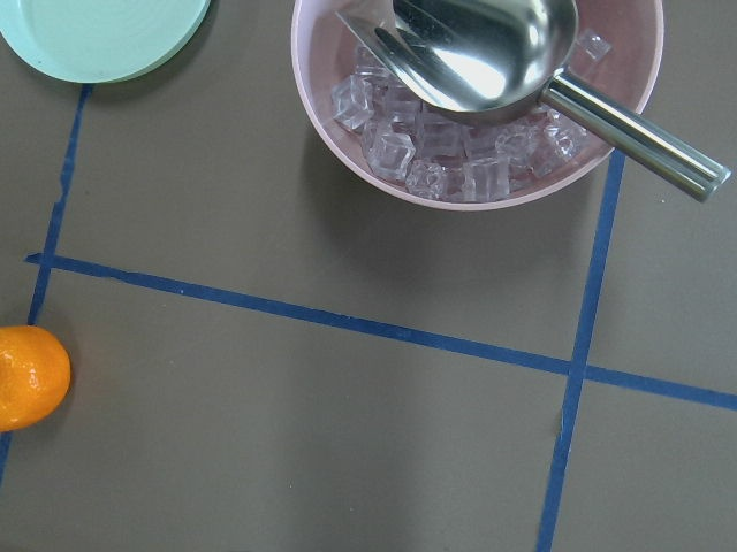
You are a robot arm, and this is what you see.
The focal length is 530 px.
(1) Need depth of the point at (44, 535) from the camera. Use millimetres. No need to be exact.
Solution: 401 millimeters.
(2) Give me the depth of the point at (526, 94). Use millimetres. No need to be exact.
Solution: 276 millimeters.
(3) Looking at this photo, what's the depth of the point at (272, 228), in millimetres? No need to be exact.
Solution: 397 millimeters.
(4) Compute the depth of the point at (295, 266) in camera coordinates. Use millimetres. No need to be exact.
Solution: 393 millimeters.
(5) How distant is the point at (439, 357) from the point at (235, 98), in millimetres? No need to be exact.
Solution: 248 millimeters.
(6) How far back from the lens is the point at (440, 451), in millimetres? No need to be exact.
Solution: 374 millimeters.
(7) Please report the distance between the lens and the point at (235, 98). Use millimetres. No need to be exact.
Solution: 407 millimeters.
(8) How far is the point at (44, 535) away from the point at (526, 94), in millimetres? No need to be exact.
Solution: 456 millimeters.
